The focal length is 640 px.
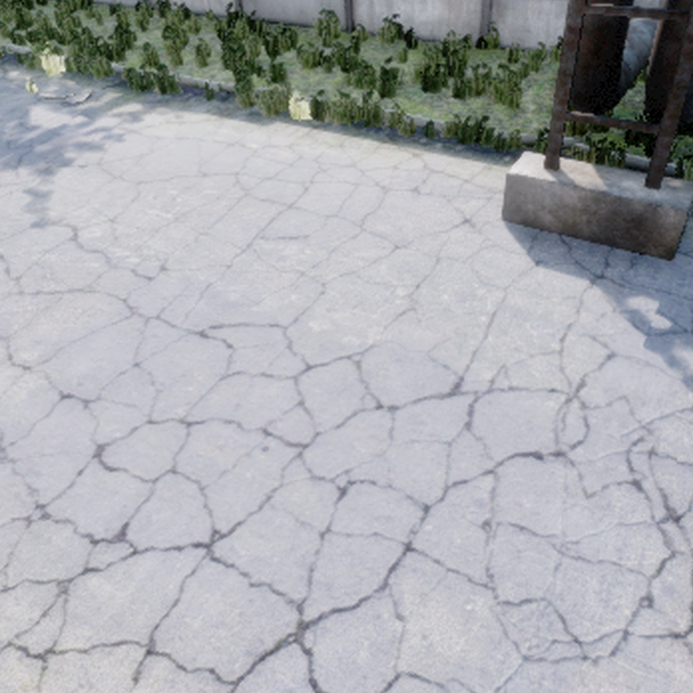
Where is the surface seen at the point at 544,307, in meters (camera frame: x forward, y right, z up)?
(5.90, 1.83, 0.38)

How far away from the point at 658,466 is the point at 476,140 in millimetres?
5374

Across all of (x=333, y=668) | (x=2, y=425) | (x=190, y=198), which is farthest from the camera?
(x=190, y=198)

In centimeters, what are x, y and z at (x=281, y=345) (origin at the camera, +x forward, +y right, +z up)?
(570, -58, 3)

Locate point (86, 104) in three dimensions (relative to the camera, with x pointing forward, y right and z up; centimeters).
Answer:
(1050, -441, 414)

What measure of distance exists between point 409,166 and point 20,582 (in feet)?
20.6

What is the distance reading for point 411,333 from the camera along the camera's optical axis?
18.8 ft

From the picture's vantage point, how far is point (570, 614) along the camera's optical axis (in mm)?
3839

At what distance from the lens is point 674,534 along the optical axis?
4171 millimetres

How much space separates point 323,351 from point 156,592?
2.37 metres

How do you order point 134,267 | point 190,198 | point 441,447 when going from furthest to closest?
1. point 190,198
2. point 134,267
3. point 441,447

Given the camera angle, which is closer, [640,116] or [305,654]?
[305,654]

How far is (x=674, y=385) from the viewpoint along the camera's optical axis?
511cm

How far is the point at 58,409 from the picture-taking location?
5265mm

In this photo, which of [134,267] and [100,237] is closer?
[134,267]

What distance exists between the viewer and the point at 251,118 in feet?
31.6

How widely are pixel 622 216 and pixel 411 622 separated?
176 inches

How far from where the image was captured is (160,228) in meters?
7.34

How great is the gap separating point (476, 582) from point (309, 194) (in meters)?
5.16

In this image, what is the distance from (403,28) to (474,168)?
5753 millimetres

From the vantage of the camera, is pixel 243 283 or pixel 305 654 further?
pixel 243 283

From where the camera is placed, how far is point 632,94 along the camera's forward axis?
9.51 metres

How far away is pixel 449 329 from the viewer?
574cm
